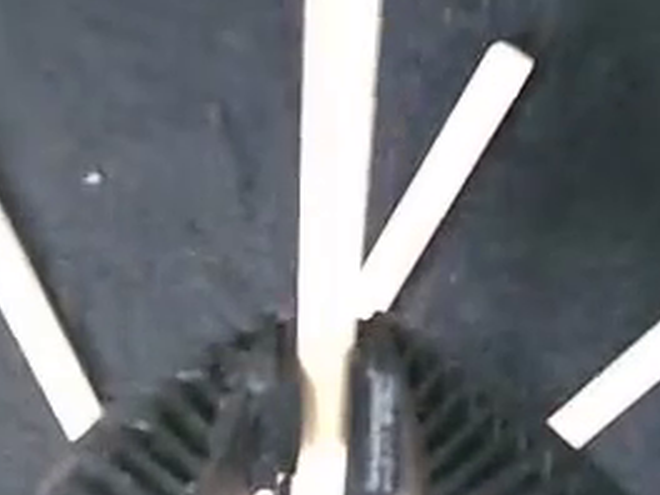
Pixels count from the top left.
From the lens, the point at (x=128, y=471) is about 0.106 m away.
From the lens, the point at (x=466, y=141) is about 0.148 m away.
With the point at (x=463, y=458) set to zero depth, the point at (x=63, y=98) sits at 0.043 m.
